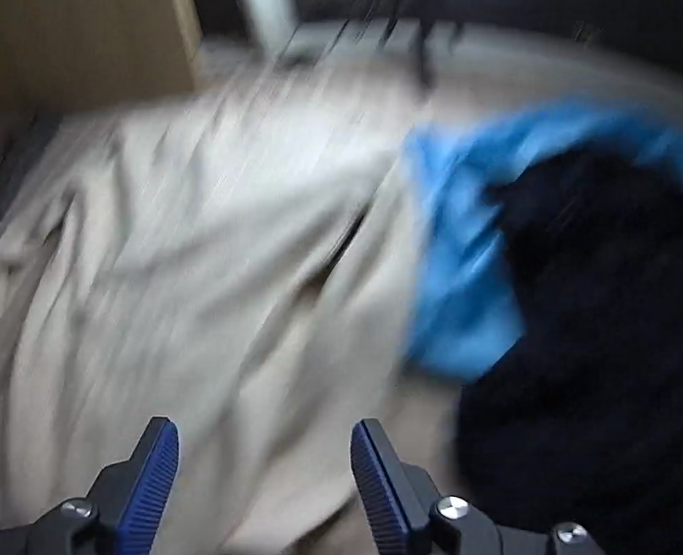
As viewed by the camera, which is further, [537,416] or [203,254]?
[203,254]

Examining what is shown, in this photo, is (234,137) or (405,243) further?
(234,137)

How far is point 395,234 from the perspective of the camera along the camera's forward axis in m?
0.33

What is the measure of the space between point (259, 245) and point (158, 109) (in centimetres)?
34.4

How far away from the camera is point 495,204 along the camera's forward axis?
0.35 m

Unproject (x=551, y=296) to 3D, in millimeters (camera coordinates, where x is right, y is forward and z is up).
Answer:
(154, 287, -10)

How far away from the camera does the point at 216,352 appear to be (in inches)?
11.88

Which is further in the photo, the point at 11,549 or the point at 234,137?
the point at 234,137

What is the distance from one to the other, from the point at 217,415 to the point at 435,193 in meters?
0.26

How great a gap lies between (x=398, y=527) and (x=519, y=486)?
0.618 feet

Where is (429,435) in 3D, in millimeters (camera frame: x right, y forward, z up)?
(59, 256, -98)

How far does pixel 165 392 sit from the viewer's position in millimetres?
285

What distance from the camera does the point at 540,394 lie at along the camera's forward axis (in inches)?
9.65

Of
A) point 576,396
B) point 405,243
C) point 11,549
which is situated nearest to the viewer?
point 11,549

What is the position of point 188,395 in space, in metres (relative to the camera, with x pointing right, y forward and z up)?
(-0.108, 0.283, -0.084)

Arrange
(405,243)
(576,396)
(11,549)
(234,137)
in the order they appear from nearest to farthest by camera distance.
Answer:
(11,549), (576,396), (405,243), (234,137)

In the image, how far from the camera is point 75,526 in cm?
5.5

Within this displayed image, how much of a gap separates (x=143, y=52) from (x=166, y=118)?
0.420ft

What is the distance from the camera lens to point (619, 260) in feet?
0.90

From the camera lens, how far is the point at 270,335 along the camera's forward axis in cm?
30.5

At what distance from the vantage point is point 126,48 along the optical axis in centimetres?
51.2

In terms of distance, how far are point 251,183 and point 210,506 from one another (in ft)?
0.96

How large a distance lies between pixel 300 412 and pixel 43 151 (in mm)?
606
